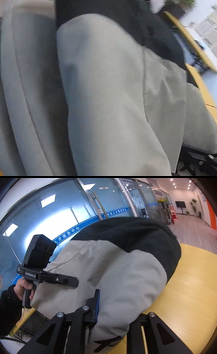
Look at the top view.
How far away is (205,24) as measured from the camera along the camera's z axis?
2.21m

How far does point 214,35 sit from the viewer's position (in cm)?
205.2

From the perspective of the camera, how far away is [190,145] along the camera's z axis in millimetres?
138

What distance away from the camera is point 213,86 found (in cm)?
193.5

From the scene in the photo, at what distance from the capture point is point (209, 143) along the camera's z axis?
0.443ft

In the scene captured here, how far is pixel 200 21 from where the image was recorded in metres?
2.31

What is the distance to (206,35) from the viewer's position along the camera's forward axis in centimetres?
217.9

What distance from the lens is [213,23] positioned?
208.3 centimetres

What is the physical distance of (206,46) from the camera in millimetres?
2153
